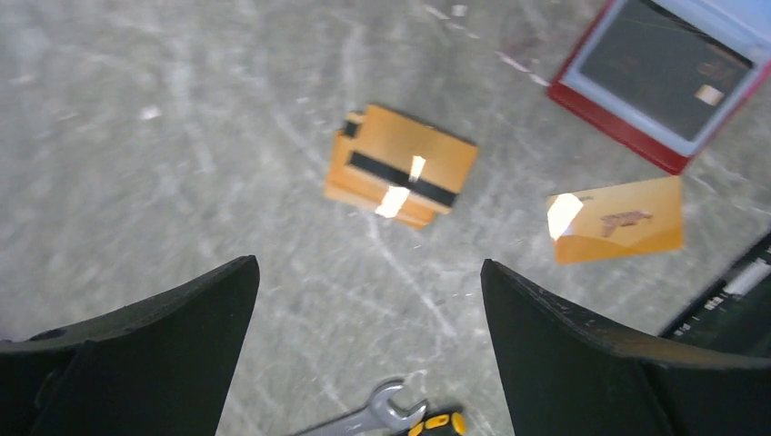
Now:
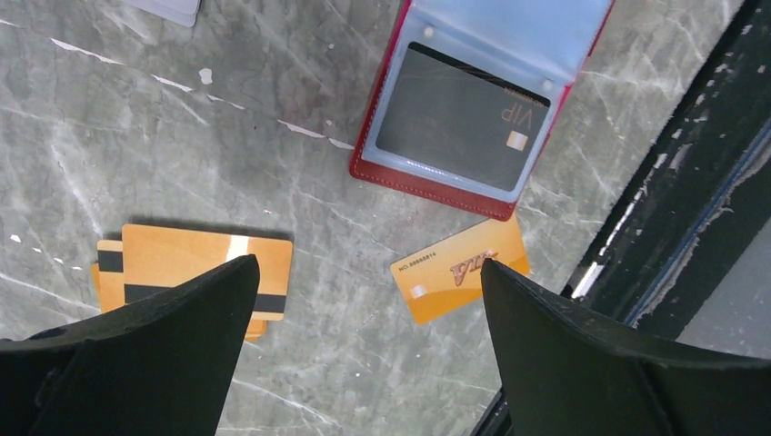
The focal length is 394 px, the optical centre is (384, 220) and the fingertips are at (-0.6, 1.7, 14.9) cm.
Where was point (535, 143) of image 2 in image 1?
[728, 101]
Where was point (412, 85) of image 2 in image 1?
[625, 26]
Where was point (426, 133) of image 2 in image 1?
[624, 69]
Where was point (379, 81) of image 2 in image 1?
[594, 22]
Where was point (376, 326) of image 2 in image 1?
[519, 252]
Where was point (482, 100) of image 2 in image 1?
[684, 50]
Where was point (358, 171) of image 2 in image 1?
[553, 92]
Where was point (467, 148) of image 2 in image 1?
[654, 94]
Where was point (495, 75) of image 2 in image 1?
[703, 32]
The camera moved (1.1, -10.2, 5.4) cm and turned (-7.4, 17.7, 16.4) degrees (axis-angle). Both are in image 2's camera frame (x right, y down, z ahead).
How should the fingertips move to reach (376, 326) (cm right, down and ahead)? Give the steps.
Same point in image 1: (519, 252)
Lens distortion: small
With the camera's turn undone = (519, 252) rotated by (7.4, -17.7, -16.4) degrees = (390, 180)
Disparity in y = 180 - 326 = -146 px
Pixels from centre = 180 - 220 = -40 px
Depth = (focal length × move down - pixels from centre × move ahead) / disparity = (394 × (-10.2) - (-40) × 5.4) / (-146) = (-4018.8 - (-216)) / (-146) = -3802.8 / (-146) = 26.0 cm
Right of the camera = (x - centre x) × depth / focal length = (376 - 384) × 26.0 / 394 = -0.5 cm
Down from the camera = (y - centre y) × depth / focal length = (326 - 220) × 26.0 / 394 = 7.0 cm
From the fingertips = (right, down, depth) - fingertips = (-0.5, 7.0, 26.0) - (-0.6, 1.7, 14.9) = (0.1, 5.3, 11.1) cm
If I closed now, would that point be between the fingertips? no
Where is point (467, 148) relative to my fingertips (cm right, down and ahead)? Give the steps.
Same point in image 1: (654, 94)
Lens distortion: small
With the camera's turn undone = (654, 94) rotated by (7.4, -17.7, -16.4) degrees = (466, 6)
Disparity in y = 6 - 148 = -142 px
Pixels from centre = 6 - 220 = -214 px
Depth = (focal length × move down - pixels from centre × move ahead) / disparity = (394 × (-10.2) - (-214) × 5.4) / (-142) = (-4018.8 - (-1155.6)) / (-142) = -2863.2 / (-142) = 20.2 cm
Right of the camera = (x - centre x) × depth / focal length = (467 - 384) × 20.2 / 394 = 4.3 cm
Down from the camera = (y - centre y) × depth / focal length = (148 - 220) × 20.2 / 394 = -3.7 cm
From the fingertips = (right, down, depth) - fingertips = (4.3, -3.7, 20.2) - (-0.6, 1.7, 14.9) = (4.9, -5.4, 5.3) cm
If I closed now, would that point be between the fingertips? no
